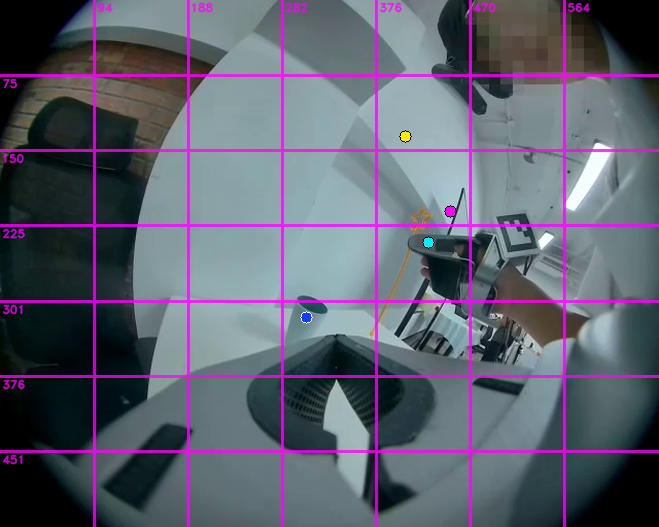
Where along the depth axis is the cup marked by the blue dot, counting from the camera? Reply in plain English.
The z-distance from the camera to the cup marked by the blue dot is 31.4 centimeters.
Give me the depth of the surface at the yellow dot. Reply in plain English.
From where the picture was taken, the surface at the yellow dot is about 53.9 centimeters away.
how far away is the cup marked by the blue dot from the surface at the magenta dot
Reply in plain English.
From the surface at the magenta dot to the cup marked by the blue dot it is 146.0 centimeters.
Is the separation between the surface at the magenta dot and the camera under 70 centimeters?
No.
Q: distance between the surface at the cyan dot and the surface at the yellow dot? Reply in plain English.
The 3D distance between the surface at the cyan dot and the surface at the yellow dot comes to 64.8 centimeters.
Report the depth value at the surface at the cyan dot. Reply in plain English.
Seen from the camera, the surface at the cyan dot lies at a depth of 21.8 centimeters.
